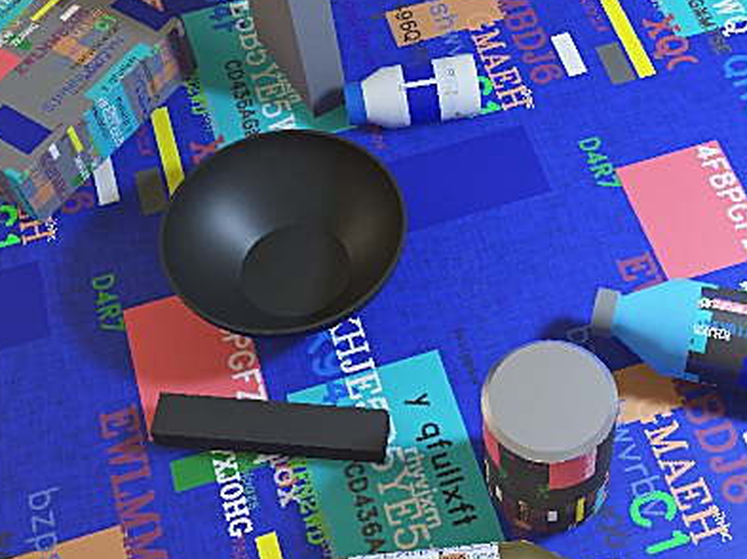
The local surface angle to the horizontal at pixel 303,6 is 90°.
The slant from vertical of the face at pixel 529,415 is 90°.
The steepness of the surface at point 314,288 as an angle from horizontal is 0°.
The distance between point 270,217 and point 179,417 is 16 cm.
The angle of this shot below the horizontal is 57°.
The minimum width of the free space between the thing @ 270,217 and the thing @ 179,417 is 4 cm.
